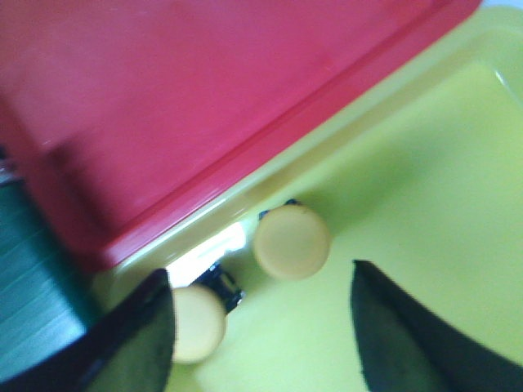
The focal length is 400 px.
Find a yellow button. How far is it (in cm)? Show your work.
Pixel: (291, 245)
Endpoints: (253, 242), (330, 242)
Apparent size = 330 - 253 = 77 px
Physical size ≈ 3.9 cm
Depth = focal length · physical size / apparent size = 400 · 3.9 / 77 = 20.3 cm
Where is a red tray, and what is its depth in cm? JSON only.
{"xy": [140, 105], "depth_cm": 29.0}
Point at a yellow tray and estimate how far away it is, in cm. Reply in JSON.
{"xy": [411, 175], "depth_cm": 27.2}
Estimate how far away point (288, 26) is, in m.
0.286
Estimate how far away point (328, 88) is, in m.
0.260
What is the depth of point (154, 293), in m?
0.096
